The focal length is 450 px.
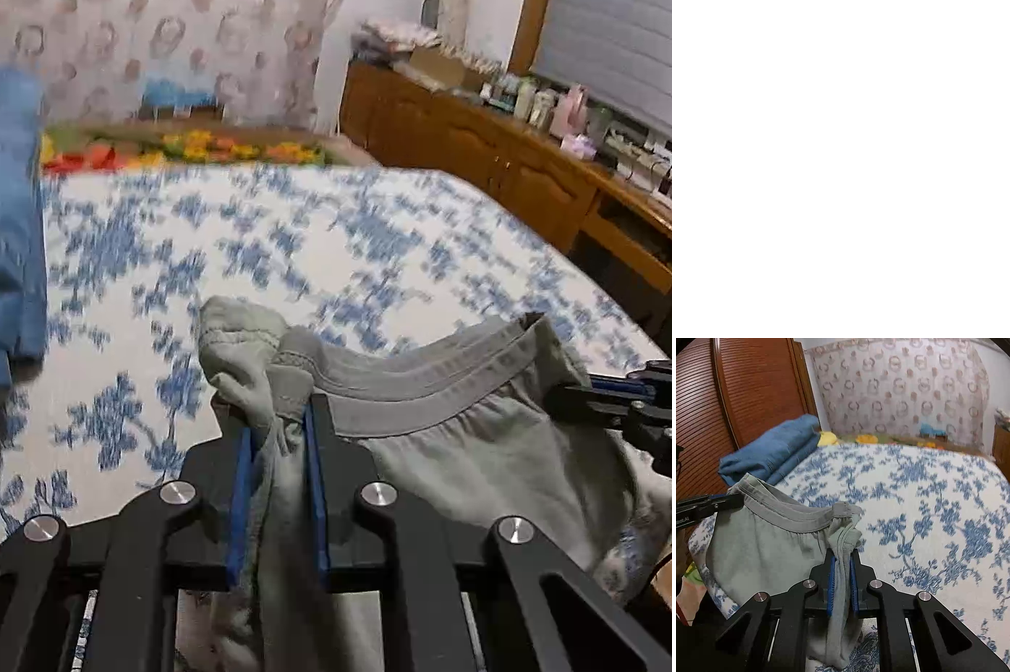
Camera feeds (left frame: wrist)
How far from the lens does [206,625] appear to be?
0.13 m

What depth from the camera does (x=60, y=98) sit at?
140.9 centimetres

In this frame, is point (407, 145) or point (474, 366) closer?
point (474, 366)

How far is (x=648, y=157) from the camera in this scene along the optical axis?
1266mm

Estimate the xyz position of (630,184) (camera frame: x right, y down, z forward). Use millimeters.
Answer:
(1082, -510, 1293)

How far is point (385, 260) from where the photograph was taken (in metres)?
0.35

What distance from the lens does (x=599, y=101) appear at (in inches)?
54.98

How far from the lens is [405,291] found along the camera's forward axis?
12.68 inches

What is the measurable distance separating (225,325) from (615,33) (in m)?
1.97

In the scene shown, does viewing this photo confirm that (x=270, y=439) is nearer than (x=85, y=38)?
Yes

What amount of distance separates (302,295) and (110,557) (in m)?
0.24

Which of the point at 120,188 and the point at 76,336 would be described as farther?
the point at 120,188

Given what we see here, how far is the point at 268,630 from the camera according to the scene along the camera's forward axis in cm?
9.6

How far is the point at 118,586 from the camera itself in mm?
53

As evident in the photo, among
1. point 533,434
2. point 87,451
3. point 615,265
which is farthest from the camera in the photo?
point 615,265

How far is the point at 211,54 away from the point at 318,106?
2.041ft

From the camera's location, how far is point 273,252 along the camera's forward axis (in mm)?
316

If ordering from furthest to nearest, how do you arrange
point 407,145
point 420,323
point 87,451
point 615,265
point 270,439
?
point 407,145 > point 615,265 > point 420,323 > point 87,451 > point 270,439

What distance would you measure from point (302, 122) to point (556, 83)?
48.70 inches

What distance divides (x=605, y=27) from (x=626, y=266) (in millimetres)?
994

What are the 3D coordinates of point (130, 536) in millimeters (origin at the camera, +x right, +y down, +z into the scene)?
(-34, 35, 65)

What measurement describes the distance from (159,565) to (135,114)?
6.669 ft

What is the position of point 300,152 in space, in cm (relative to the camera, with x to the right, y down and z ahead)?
(-9.7, -54.6, 125.6)
